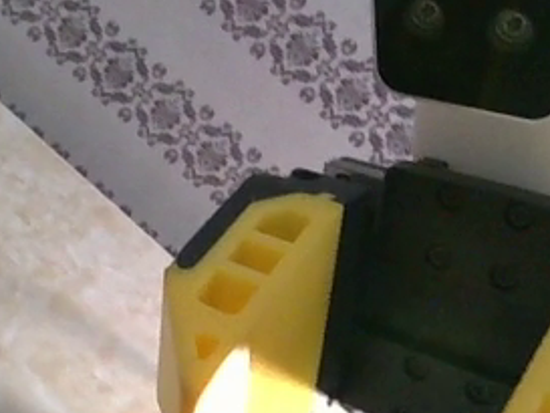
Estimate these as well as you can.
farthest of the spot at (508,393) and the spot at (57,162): The spot at (57,162)
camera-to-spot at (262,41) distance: 716 millimeters
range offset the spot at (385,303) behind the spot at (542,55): 42 millimeters
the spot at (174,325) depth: 155 millimeters
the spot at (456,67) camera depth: 169 millimeters
